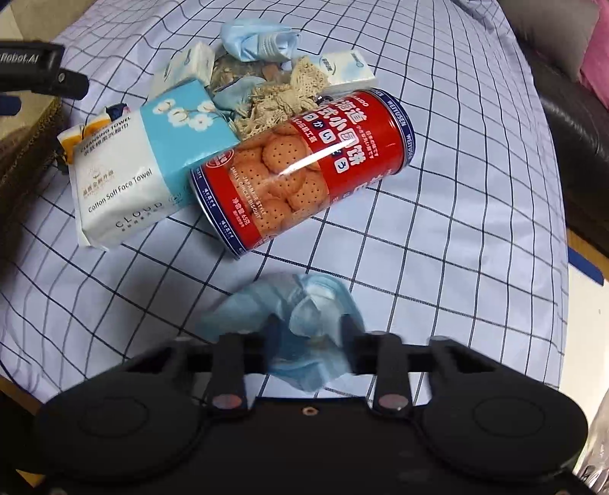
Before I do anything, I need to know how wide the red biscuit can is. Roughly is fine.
6 centimetres.

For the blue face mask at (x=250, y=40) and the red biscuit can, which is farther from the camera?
The blue face mask.

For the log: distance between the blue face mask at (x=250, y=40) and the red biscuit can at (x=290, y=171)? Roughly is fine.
16 centimetres.

